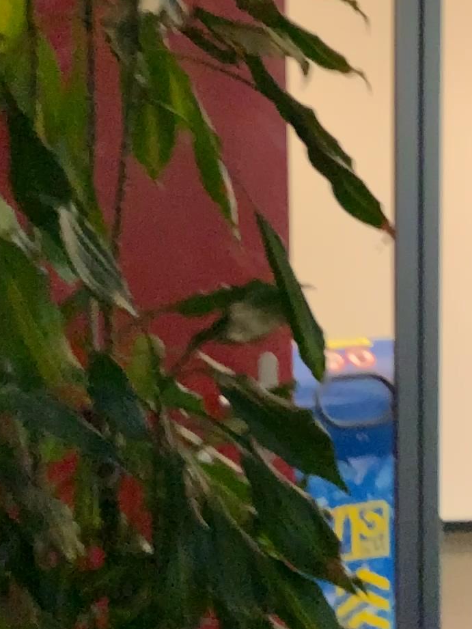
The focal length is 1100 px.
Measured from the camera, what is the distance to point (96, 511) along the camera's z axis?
1.30 m

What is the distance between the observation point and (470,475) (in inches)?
167

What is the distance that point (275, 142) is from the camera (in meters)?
2.23

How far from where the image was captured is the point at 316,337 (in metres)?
1.23

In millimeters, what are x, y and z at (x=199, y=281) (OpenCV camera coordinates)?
(-76, -69, 2278)

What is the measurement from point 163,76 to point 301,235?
279cm

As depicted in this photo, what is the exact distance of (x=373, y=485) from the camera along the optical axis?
2.56 meters

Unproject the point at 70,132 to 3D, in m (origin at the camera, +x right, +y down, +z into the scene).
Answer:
(-0.19, -0.21, 1.29)

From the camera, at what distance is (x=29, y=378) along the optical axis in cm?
118

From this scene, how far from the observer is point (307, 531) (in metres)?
1.13

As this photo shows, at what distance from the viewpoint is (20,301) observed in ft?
3.48

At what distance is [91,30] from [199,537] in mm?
666

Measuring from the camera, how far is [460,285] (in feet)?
13.5

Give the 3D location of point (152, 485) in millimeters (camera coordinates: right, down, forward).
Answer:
(-80, 165, 1069)
